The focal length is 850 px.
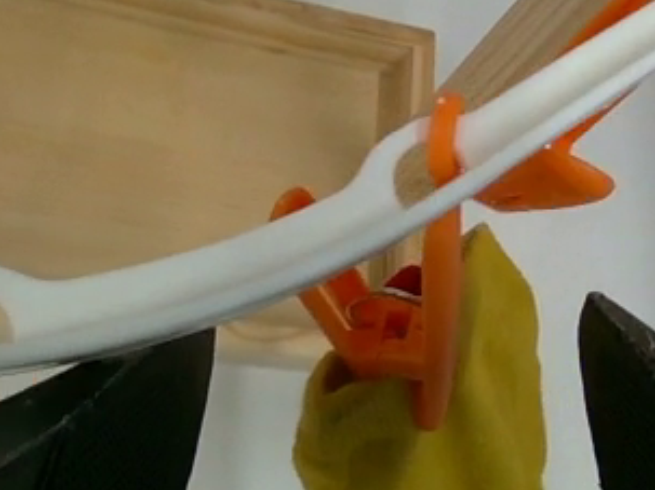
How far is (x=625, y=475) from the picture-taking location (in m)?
0.11

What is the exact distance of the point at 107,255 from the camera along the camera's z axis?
0.53m

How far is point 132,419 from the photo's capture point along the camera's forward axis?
0.11 meters

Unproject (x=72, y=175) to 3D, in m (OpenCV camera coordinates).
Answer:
(-0.157, -0.044, 0.541)

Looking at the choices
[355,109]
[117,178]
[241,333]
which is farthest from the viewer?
[355,109]

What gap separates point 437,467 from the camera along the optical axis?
19.3cm

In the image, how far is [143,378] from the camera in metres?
0.11

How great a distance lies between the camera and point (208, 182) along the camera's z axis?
56.3cm

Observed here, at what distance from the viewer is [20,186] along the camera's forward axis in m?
0.53

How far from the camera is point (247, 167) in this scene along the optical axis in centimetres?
57.2

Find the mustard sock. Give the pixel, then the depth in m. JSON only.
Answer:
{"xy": [424, 475], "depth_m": 0.192}

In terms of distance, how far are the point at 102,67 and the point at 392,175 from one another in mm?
488

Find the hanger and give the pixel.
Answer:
[154, 277]

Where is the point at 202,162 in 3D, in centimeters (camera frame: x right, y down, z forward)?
(-8.1, -5.5, 56.5)

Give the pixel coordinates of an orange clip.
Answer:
[431, 303]

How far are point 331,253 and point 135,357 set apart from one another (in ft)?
0.09

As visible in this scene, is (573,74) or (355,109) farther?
(355,109)

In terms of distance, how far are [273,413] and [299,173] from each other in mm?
159

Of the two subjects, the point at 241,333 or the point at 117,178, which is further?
the point at 117,178

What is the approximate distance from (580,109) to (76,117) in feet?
1.57
